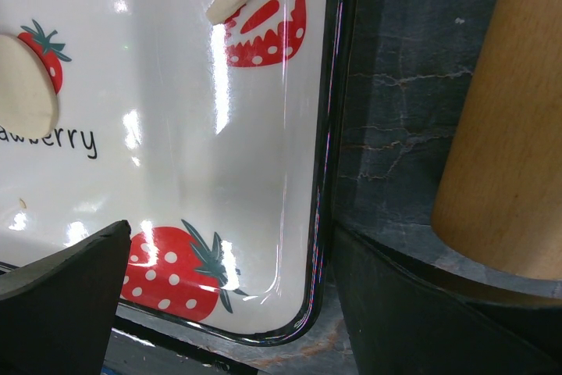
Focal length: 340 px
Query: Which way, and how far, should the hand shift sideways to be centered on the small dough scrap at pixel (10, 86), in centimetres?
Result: 11.8cm to the left.
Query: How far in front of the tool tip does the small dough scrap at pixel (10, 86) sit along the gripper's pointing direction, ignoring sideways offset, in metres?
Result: About 0.075m.
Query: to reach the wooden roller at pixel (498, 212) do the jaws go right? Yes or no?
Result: Yes.
